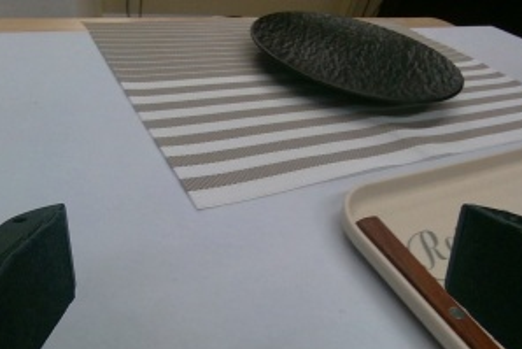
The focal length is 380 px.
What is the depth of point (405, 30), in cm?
54.4
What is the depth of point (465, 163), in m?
0.26
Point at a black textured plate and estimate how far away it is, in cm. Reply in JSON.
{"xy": [351, 55], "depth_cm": 39.9}
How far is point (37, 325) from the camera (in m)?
0.08
